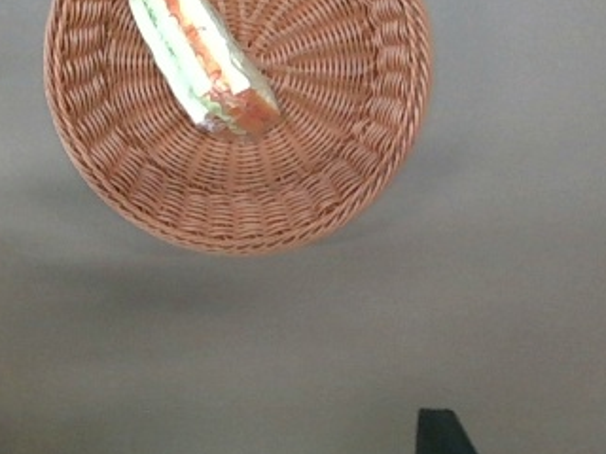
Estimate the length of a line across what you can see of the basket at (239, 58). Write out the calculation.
Actual span ≈ 29.0 cm
Edge pixels: (46, 58), (430, 58)
Span in the image = 430 - 46 = 384 px
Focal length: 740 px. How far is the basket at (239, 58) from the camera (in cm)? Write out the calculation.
Depth = focal length * actual span / span in the image = 740 * 29.0 / 384 = 55.9 cm
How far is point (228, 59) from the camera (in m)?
0.49
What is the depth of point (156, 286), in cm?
66.3
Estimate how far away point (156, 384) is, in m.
0.69
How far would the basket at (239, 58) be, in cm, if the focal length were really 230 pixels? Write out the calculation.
Depth = focal length * actual span / span in the image = 230 * 29.0 / 384 = 17.4 cm
